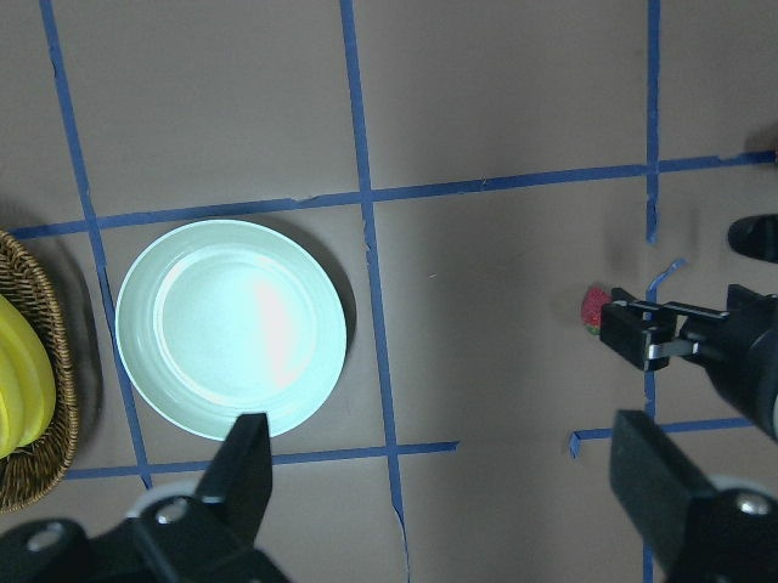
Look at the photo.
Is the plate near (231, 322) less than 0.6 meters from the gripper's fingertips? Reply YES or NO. YES.
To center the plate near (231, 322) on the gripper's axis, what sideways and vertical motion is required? 0.166 meters to the left / 0.060 meters down.
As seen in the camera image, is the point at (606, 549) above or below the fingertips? Below.
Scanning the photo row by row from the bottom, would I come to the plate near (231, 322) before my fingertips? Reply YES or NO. NO.
